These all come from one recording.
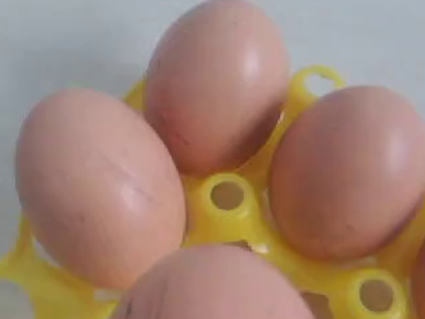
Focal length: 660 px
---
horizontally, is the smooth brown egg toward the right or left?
Right
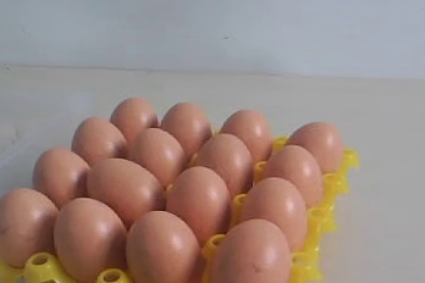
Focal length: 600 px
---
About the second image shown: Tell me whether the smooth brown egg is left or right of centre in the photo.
Left
